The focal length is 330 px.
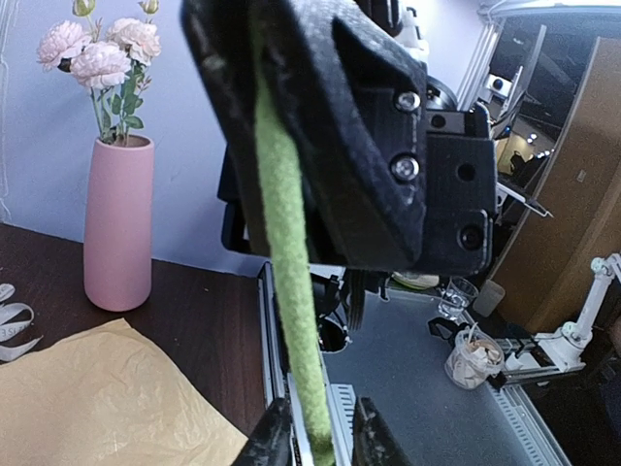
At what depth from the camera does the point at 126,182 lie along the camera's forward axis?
1.240 feet

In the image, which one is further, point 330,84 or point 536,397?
point 536,397

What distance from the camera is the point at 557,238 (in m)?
2.12

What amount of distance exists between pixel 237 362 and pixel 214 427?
13.4 cm

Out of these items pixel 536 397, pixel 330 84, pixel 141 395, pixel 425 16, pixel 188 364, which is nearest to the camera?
pixel 330 84

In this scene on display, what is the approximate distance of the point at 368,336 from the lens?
25.09 inches

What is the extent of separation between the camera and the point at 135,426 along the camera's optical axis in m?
0.31

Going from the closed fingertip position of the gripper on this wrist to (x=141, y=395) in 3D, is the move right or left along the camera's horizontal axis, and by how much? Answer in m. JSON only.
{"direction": "left", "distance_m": 0.226}

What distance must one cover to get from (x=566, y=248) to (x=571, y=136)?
3.235 ft

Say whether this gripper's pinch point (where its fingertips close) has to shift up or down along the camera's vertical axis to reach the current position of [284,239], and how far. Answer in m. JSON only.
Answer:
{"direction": "up", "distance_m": 0.054}

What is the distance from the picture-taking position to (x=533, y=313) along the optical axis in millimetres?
2169

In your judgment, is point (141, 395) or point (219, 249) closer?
point (141, 395)

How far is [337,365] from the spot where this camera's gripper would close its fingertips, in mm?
475

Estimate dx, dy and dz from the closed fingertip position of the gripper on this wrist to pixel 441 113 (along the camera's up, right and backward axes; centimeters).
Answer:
(10.1, 4.4, -1.5)

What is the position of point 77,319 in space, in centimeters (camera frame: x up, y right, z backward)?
(-12.2, -38.4, -41.2)

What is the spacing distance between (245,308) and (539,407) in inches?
29.29

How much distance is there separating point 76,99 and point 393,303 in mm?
849

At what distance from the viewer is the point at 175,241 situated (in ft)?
2.24

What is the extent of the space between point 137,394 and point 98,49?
1.384ft

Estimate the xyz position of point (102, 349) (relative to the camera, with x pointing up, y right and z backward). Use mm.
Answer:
(-150, -304, -373)

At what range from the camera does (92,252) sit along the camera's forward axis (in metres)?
0.41

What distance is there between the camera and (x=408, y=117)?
83mm

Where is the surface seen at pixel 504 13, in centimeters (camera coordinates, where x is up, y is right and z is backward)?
(45.8, 36.9, -46.7)

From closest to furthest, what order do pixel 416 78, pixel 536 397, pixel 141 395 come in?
pixel 416 78, pixel 141 395, pixel 536 397

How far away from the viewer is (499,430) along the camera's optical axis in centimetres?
48.9

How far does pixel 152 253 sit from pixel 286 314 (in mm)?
729
